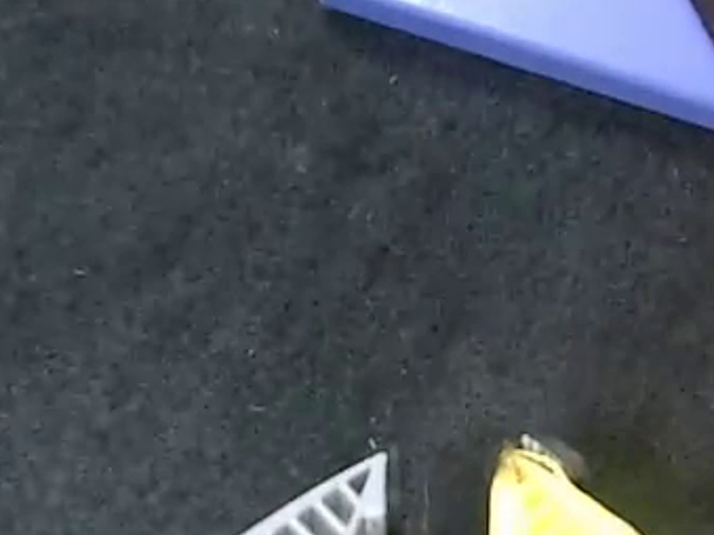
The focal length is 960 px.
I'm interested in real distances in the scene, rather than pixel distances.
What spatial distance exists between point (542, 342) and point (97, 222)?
6.9cm

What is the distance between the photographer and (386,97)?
0.482ft

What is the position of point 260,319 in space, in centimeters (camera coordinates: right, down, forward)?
(-1.4, 0.8, 14.3)

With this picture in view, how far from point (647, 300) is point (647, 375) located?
11 millimetres

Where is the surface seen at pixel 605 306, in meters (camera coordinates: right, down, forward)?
(0.036, 0.006, 0.137)

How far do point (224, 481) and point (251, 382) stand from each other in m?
0.015

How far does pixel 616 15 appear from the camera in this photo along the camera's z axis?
0.135 meters

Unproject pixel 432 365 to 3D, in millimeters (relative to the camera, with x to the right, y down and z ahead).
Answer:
(11, 14, 138)

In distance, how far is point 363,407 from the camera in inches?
5.46

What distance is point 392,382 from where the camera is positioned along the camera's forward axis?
0.139 metres

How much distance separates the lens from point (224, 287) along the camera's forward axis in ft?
0.474

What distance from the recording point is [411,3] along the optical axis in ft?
0.458

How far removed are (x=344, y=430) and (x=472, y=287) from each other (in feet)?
0.092

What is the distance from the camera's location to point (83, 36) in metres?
0.155

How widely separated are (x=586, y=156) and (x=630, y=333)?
0.027 m

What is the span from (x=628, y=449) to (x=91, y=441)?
0.256 ft

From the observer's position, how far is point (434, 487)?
5.32 inches

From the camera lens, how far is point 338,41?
14.9 centimetres
